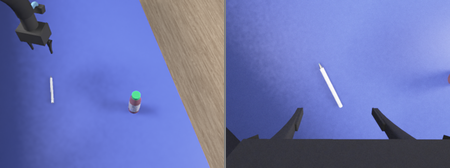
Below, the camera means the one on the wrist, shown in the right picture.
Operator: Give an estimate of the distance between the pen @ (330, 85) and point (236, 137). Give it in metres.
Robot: About 0.283 m
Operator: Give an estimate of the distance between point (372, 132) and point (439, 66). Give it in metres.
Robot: About 0.244 m
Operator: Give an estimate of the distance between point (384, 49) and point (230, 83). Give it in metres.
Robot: About 0.370 m
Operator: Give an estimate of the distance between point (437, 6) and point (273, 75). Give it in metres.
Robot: About 0.404 m
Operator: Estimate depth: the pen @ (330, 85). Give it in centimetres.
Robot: About 31.9 cm
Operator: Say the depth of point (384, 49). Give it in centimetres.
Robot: About 32.5 cm
